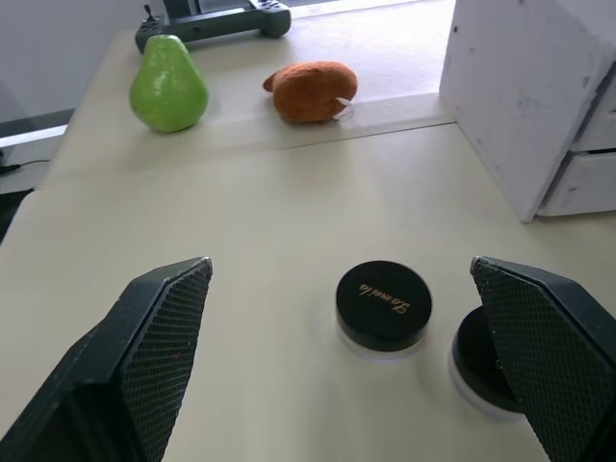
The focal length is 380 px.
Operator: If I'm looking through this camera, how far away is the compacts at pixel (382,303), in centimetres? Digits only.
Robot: 20.3
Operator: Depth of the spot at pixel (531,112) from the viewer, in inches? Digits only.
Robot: 9.7
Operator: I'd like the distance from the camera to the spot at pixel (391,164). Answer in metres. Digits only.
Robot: 0.327
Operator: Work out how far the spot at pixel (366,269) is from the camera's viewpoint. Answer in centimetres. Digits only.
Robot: 21.8
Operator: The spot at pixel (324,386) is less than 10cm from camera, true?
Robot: No
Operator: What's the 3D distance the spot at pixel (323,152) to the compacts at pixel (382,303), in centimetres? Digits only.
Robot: 18.3
